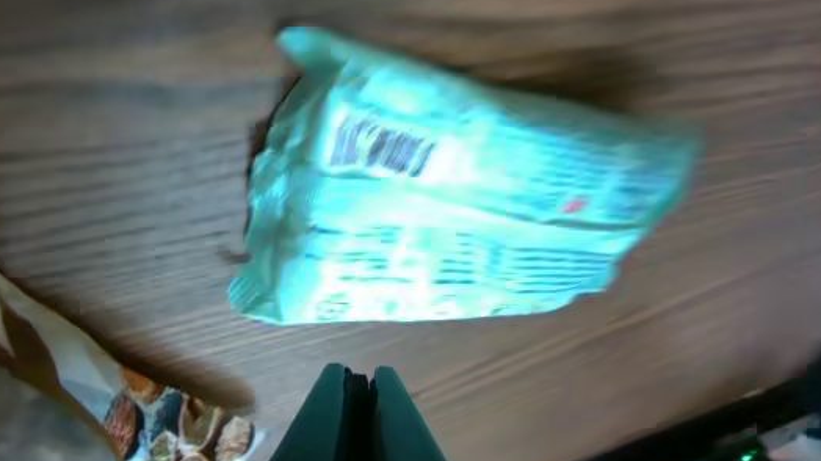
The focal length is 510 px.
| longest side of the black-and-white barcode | 2.2 cm |
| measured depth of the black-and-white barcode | 11.3 cm |
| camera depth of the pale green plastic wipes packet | 12.7 cm |
